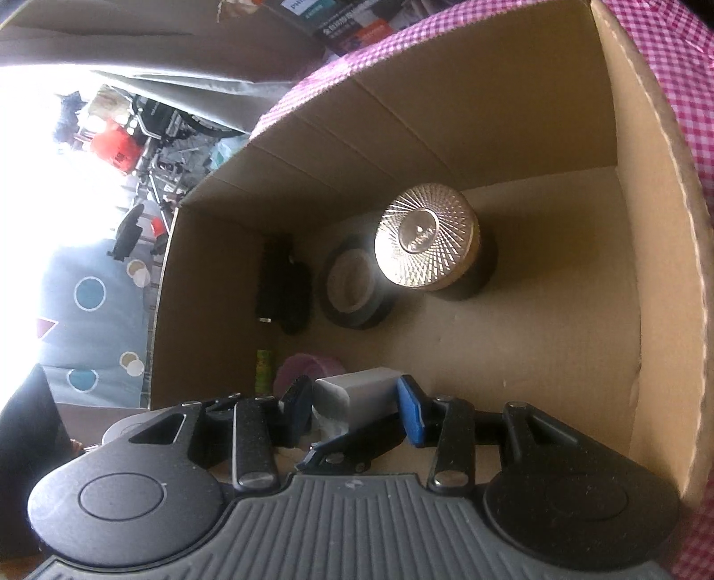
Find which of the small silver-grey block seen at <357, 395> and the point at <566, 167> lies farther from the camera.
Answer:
the point at <566, 167>
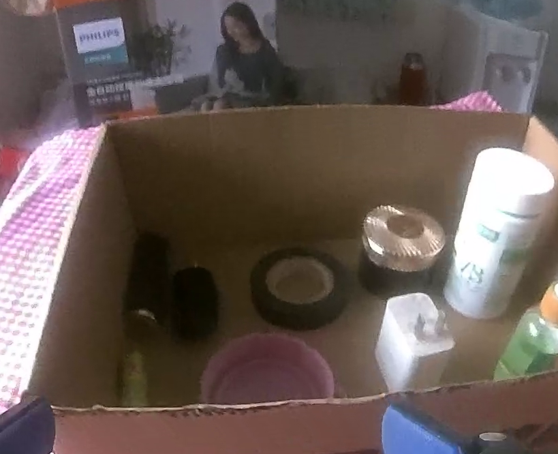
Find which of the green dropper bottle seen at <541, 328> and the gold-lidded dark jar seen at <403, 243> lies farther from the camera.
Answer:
the gold-lidded dark jar
